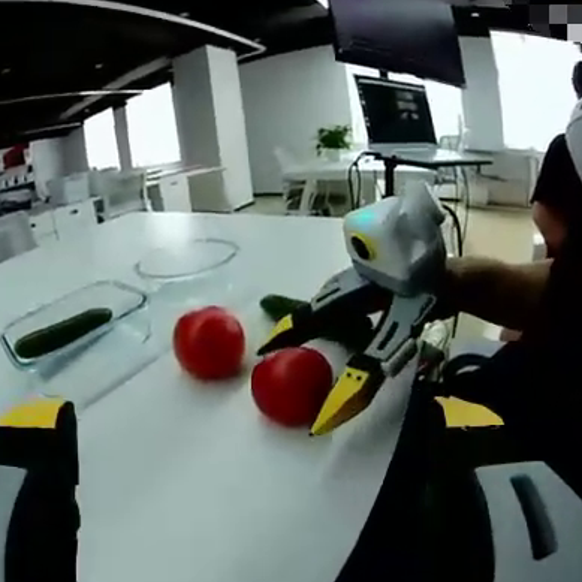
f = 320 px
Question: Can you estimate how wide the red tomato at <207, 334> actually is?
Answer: 7.0cm

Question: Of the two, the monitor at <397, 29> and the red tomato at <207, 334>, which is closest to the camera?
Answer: the red tomato

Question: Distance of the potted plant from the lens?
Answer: 270.7cm

